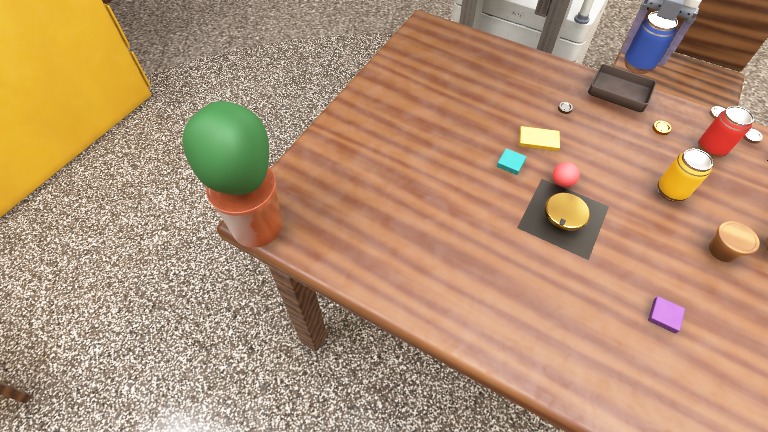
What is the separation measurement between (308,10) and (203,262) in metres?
1.651

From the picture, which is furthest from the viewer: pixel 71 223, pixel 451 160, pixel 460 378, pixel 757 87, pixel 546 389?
pixel 757 87

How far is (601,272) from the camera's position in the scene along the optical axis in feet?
3.030

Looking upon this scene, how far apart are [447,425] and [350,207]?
87.6 cm

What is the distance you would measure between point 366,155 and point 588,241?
1.669 feet

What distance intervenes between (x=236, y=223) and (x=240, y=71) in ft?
5.873

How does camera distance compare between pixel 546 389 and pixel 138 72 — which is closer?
pixel 546 389

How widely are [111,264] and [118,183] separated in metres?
0.400

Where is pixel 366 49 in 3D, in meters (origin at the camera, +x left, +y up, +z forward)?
(0.093, 0.886, 2.528)

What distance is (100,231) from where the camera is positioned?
1892 mm

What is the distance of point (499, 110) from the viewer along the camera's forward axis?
3.842 ft

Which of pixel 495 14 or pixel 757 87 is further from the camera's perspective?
pixel 757 87

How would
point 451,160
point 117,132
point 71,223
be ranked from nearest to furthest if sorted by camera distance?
point 451,160 → point 71,223 → point 117,132

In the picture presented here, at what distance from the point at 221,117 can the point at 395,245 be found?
417 millimetres

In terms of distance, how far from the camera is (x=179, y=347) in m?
1.631

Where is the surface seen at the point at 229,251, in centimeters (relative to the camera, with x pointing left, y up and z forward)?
(59.9, -13.8, 184.2)

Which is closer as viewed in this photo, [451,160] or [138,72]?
[451,160]

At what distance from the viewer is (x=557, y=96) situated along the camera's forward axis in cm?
119.9

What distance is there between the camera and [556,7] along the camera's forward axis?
1529 mm

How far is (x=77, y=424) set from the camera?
1.494 metres

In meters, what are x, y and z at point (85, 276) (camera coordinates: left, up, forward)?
(1.119, -0.227, 1.781)

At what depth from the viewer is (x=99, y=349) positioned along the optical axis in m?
1.627

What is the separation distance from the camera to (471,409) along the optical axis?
59.88 inches
